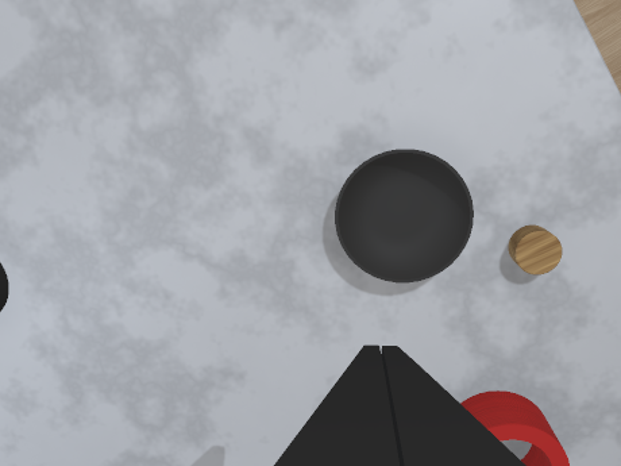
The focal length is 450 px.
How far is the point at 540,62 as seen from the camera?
0.355 m

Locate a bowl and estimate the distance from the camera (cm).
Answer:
[404, 215], 40.2 cm

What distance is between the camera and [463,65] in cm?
36.3

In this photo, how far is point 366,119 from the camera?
0.385 m

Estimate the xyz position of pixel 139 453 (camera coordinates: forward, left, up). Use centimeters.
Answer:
(51.2, 17.8, -23.0)

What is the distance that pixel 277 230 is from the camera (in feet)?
1.390

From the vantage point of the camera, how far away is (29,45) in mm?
401

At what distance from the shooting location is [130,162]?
0.421 metres

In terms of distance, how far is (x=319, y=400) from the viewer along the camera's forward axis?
471 millimetres

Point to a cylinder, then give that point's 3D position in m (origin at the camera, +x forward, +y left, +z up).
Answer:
(535, 250), at (0.379, -0.197, -0.015)

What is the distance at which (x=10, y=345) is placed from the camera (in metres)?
0.491
